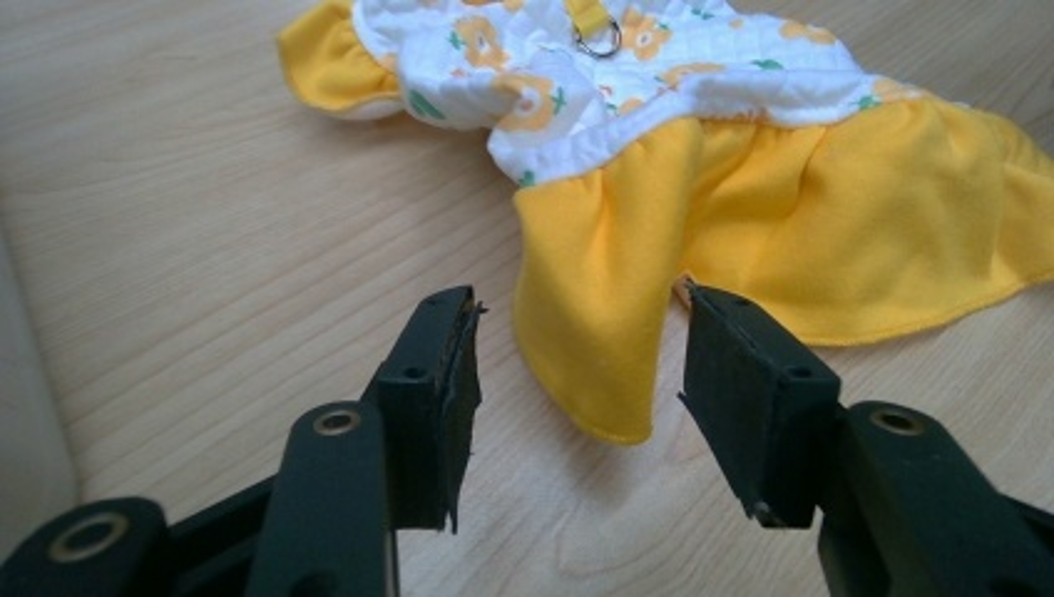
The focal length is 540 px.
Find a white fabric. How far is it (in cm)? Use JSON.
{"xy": [518, 85], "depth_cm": 17.0}
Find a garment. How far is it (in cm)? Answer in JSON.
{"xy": [722, 160], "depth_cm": 16.5}
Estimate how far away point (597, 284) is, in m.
0.131
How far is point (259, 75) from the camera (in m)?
0.252
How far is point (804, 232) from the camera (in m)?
0.165
